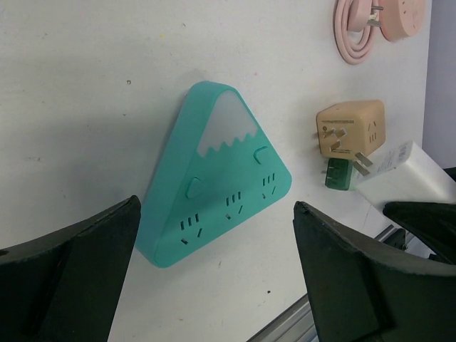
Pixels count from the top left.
Question: Moving the white plug adapter located at (x=402, y=174) away from the photo's centre by pushing: which side is the pusher on, left or right?
Answer: Left.

Question: Would sliding the white plug adapter located at (x=402, y=174) leftward in the image start closing the horizontal gap to the teal triangular power strip?
Answer: Yes.

Question: If you tore the picture into two strips with a vertical tear separating the tan adapter located at (x=350, y=127) from the teal triangular power strip, which strip would the tan adapter located at (x=350, y=127) be on, the left or right strip?
Answer: Right.

Question: The tan adapter located at (x=350, y=127) lands on which side, left or right, if the image is flipped side-to-side?
Answer: Left.

